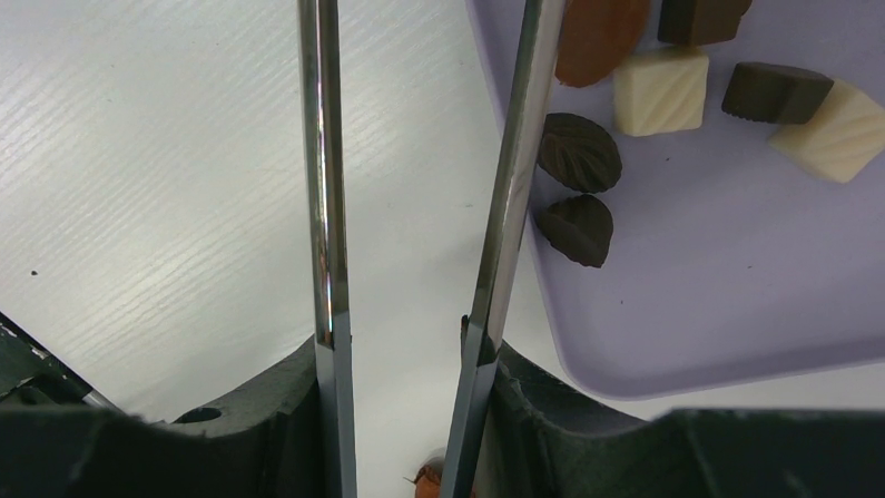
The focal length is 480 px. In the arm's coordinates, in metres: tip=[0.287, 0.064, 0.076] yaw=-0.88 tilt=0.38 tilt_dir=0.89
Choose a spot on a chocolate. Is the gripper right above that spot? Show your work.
Chocolate: pixel (775, 95)
Where the gripper would land: (419, 228)
Gap right in the picture ≈ 0.113 m
Gap up in the picture ≈ 0.061 m
Picture right, in the arm's axes = (cos(yaw), sin(yaw)) = (cos(-0.88), sin(-0.88)) = (0.637, -0.771)
Picture up, in the arm's axes = (-sin(yaw), cos(yaw)) = (0.771, 0.637)
Move = gap right × picture right + gap up × picture up = 0.113 × (0.637, -0.771) + 0.061 × (0.771, 0.637) = (0.119, -0.048) m
Target = tip + move = (0.287, 0.064) + (0.119, -0.048) = (0.406, 0.016) m
Distance to move = √(0.119² + (-0.048)²) = 0.128 m
Lined up (within 0.02 m)? 0.128 ≥ 0.02, so no
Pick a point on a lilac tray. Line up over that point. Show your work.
Lilac tray: pixel (733, 295)
Where the gripper would land: (419, 228)
Gap right in the picture ≈ 0.137 m
Gap up in the picture ≈ -0.025 m
Picture right, in the arm's axes = (cos(yaw), sin(yaw)) = (cos(-0.88), sin(-0.88)) = (0.637, -0.771)
Picture up, in the arm's axes = (-sin(yaw), cos(yaw)) = (0.771, 0.637)
Move = gap right × picture right + gap up × picture up = 0.137 × (0.637, -0.771) + (-0.025) × (0.771, 0.637) = (0.068, -0.122) m
Target = tip + move = (0.287, 0.064) + (0.068, -0.122) = (0.355, -0.058) m
Distance to move = √(0.068² + (-0.122)²) = 0.140 m
Already lined up (within 0.02 m)? 0.140 ≥ 0.02, so no
